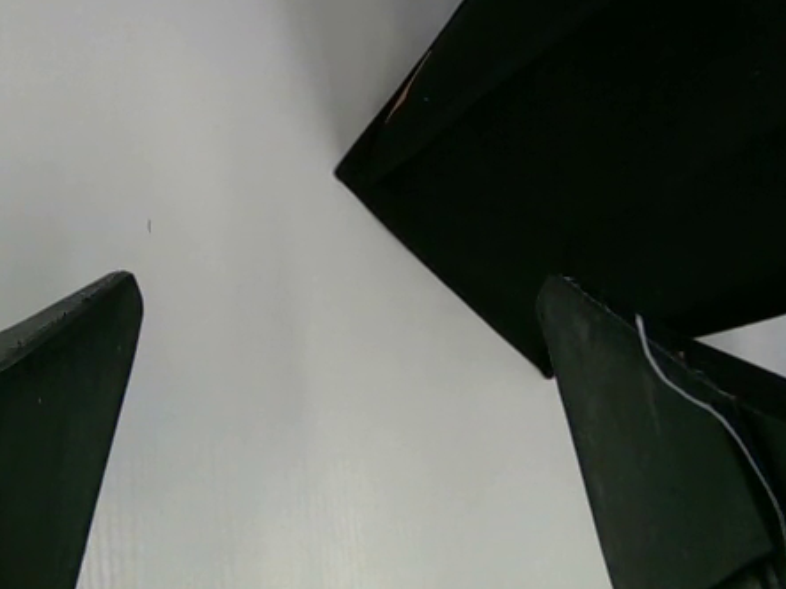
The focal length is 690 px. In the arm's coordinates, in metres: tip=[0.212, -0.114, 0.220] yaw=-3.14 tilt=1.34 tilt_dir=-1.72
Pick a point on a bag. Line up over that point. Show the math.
Bag: pixel (671, 78)
Where the gripper would land: (93, 410)
Gap right in the picture ≈ 0.171 m
Gap up in the picture ≈ 0.131 m
Picture right, in the arm's axes = (cos(yaw), sin(yaw)) = (cos(-3.14), sin(-3.14)) = (-1.000, -0.002)
Picture up, in the arm's axes = (-sin(yaw), cos(yaw)) = (0.002, -1.000)
Move = gap right × picture right + gap up × picture up = 0.171 × (-1.000, -0.002) + 0.131 × (0.002, -1.000) = (-0.171, -0.131) m
Goal = tip + move = (0.212, -0.114) + (-0.171, -0.131) = (0.041, -0.245) m
Length of the move = √((-0.171)² + (-0.131)²) = 0.215 m
Lined up before the move (within 0.02 m)? 0.215 ≥ 0.02, so no
